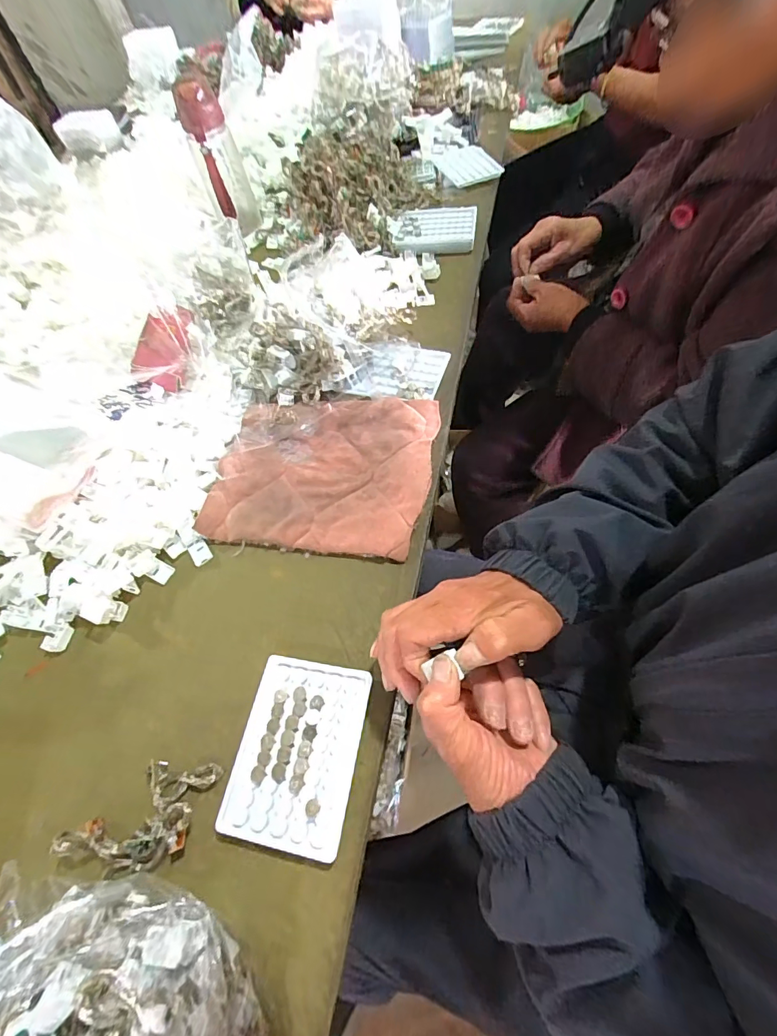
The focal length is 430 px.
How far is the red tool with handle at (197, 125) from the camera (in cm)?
67.7
